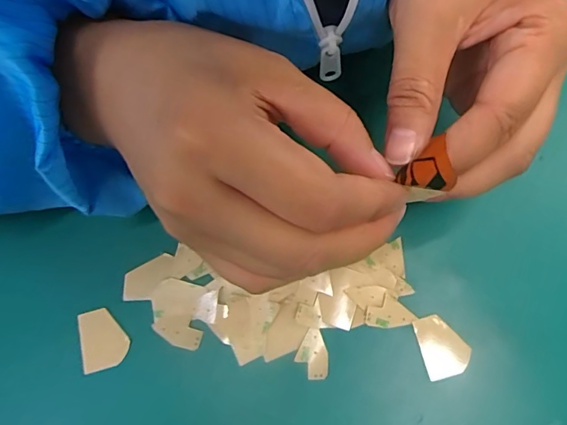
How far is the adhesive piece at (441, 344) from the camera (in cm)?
22.6
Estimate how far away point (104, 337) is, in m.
0.231
